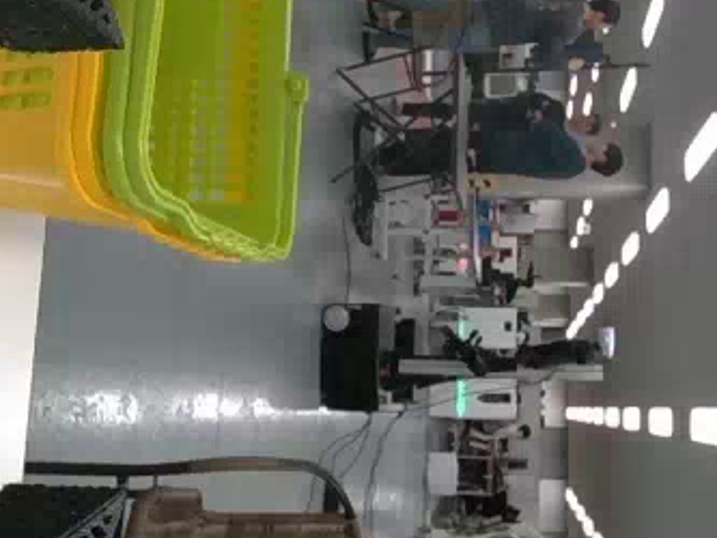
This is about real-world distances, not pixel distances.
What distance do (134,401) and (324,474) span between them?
848mm

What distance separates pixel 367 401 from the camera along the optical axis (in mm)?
4606

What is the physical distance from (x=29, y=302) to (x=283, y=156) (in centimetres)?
24.1

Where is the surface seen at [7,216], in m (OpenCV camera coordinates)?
(-0.265, -0.040, 0.664)

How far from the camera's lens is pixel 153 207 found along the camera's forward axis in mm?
416

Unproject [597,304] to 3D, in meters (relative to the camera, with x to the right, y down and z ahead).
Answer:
(2.278, 0.340, 7.945)

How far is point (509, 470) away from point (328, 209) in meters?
4.225

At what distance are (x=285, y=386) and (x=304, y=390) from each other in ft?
1.213

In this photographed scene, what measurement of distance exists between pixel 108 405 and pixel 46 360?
337 mm

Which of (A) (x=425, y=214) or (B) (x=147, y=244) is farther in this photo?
(A) (x=425, y=214)

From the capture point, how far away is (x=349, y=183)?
5396mm

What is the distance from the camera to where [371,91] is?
5955 mm

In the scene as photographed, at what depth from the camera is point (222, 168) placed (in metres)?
0.630

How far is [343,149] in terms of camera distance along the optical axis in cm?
520.2

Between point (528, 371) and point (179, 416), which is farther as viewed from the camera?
point (528, 371)

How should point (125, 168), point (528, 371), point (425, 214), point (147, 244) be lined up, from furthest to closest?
point (425, 214), point (528, 371), point (147, 244), point (125, 168)

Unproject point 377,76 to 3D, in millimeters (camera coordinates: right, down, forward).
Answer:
(150, -1411, 6207)

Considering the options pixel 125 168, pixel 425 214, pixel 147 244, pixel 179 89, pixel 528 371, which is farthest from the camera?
pixel 425 214

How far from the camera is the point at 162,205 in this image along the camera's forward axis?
41.5 cm

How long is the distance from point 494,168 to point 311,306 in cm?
213.5

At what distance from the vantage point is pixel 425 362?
475.5cm

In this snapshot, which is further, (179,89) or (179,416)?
(179,416)

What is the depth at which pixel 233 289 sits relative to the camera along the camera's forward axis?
3.290m
